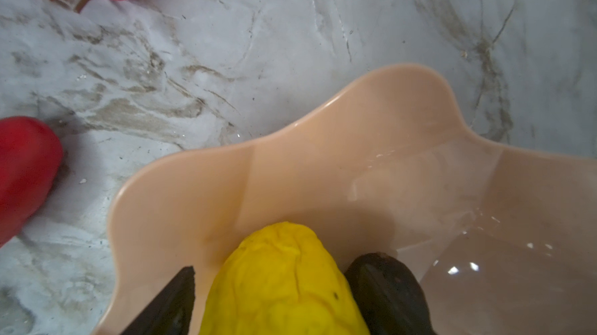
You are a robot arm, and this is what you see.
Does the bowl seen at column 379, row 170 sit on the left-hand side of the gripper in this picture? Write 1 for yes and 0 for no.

0

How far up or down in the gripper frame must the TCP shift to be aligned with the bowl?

That's 3.0 cm up, gripper frame.

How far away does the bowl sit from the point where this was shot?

Its depth is about 10.9 cm.

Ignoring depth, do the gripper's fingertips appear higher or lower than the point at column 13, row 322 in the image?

The gripper's fingertips are higher in the image.

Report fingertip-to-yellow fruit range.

That's about 2.1 cm.

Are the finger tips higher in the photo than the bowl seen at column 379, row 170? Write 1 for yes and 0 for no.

0.

